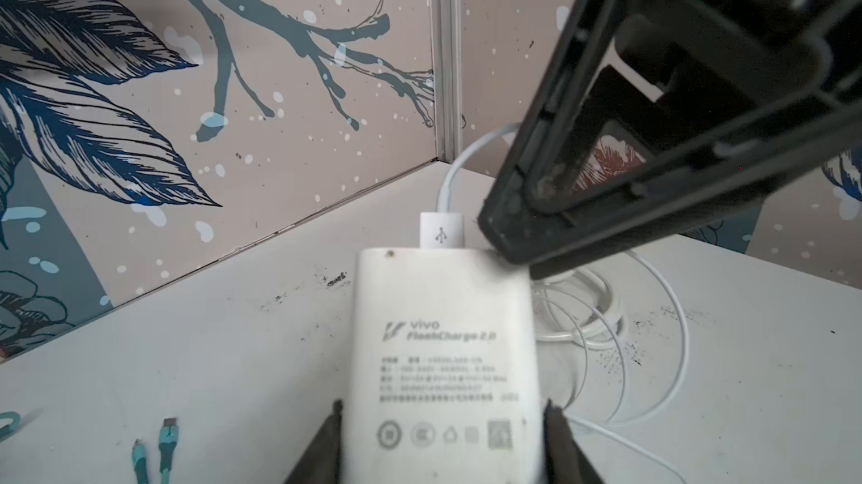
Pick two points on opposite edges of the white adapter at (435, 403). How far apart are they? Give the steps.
True size ≈ 4.3 cm
Edge pixels: (345, 403), (540, 403)
Size in pixels = 540 - 345 = 195 px
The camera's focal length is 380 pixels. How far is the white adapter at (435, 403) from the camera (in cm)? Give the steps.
Depth = focal length * true size / size in pixels = 380 * 4.3 / 195 = 8.4 cm
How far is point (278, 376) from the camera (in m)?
0.323
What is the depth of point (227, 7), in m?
0.454
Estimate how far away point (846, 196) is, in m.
0.428
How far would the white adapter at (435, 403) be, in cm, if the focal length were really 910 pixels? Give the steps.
Depth = focal length * true size / size in pixels = 910 * 4.3 / 195 = 20.1 cm
